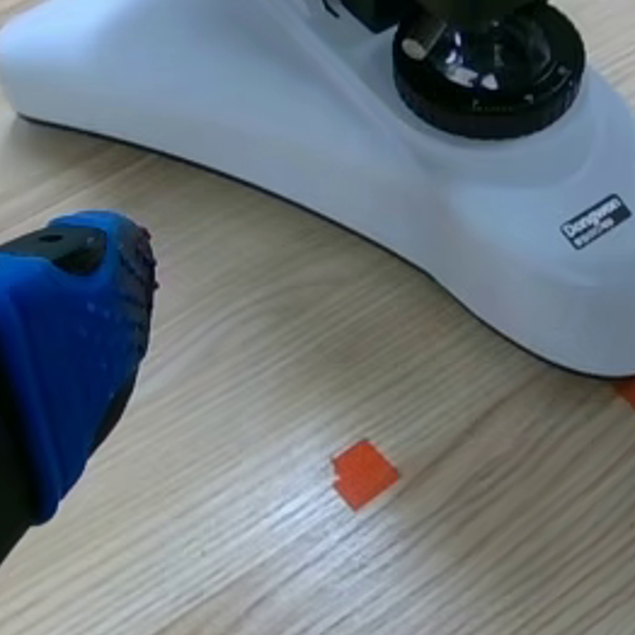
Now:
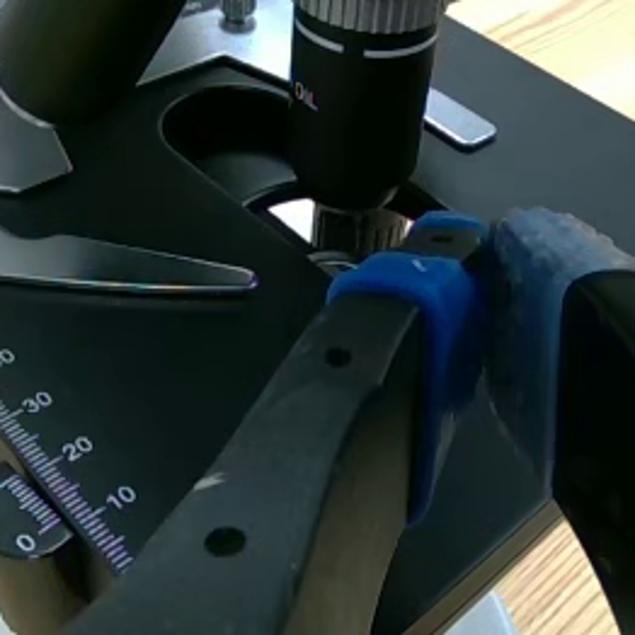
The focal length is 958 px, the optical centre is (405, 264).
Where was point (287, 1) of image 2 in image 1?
out of view
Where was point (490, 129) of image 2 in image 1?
out of view
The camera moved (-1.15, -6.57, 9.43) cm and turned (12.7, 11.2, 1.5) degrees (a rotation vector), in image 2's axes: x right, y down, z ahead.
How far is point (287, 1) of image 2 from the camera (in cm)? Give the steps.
In image 1: out of view, so can't triangulate
Depth by eye ≈ 22.4 cm
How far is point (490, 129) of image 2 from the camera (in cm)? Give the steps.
In image 1: out of view, so can't triangulate
Depth by eye ≈ 19.1 cm
